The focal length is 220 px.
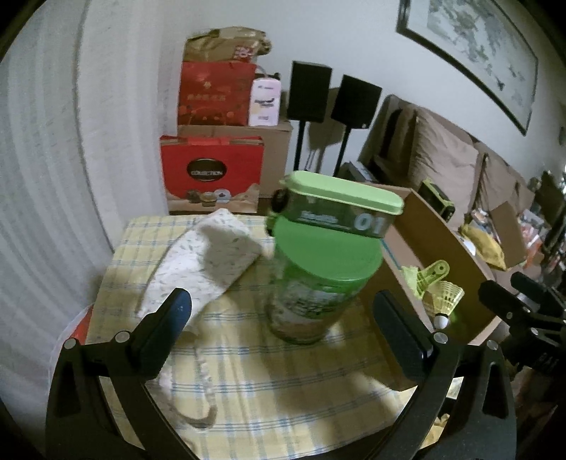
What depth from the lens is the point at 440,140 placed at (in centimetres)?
76.2

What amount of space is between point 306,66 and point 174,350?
0.81m

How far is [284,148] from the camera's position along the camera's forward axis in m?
0.68

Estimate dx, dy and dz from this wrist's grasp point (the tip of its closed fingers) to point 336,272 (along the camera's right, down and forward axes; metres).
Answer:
(0.042, -0.001, 0.029)

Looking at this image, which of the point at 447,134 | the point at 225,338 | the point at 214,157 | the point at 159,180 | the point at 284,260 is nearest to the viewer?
the point at 284,260

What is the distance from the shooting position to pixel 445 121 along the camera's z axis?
829 mm

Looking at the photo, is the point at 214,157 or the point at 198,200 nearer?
the point at 214,157

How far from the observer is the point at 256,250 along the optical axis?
0.34 m

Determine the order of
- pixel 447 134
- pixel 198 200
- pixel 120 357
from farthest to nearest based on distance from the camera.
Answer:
pixel 447 134 > pixel 198 200 > pixel 120 357

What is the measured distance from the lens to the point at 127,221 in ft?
1.17

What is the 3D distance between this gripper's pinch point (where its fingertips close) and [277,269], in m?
0.06

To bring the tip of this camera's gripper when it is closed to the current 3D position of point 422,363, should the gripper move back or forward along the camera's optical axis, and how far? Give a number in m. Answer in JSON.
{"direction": "back", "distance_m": 0.075}

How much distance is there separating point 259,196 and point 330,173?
1.901ft

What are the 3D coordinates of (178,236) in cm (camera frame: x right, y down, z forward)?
(-18.0, 1.5, 35.2)

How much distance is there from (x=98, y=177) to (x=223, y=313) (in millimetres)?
286

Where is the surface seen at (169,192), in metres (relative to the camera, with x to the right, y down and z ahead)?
(-0.347, -0.111, 0.611)

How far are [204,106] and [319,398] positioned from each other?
721mm

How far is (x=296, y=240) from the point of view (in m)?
0.18

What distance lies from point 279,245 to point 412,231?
0.41 meters

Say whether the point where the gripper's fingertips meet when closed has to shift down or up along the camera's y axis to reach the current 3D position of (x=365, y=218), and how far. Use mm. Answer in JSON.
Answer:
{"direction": "up", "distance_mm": 43}

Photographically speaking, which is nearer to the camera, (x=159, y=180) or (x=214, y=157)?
(x=159, y=180)

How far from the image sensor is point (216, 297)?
259 mm

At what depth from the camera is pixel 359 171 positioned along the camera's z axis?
1.00 meters

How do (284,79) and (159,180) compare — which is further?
(284,79)

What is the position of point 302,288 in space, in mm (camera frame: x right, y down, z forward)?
(17, 50, 173)

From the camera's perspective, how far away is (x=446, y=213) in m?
0.53

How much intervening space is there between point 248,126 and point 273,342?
599mm
